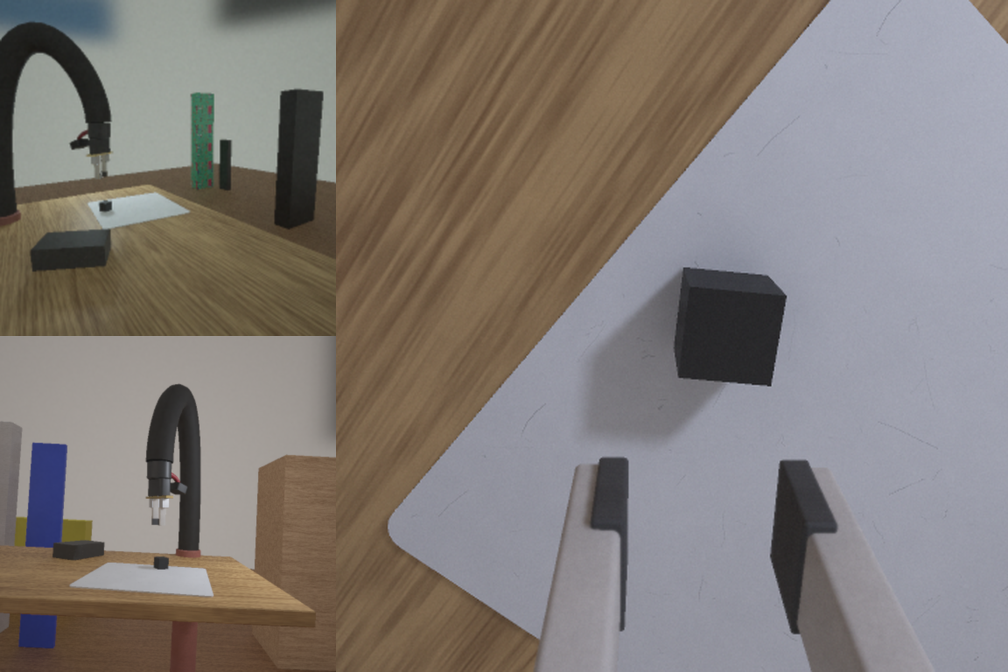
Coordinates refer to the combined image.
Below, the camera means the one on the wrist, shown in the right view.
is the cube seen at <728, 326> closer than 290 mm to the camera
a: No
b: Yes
b: Yes
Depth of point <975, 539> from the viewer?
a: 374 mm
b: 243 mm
b: 243 mm
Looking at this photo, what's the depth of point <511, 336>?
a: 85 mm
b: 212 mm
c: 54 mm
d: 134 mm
b: 212 mm
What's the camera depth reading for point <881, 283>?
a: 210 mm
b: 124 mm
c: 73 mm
a: 210 mm
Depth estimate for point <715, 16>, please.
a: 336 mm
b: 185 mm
b: 185 mm
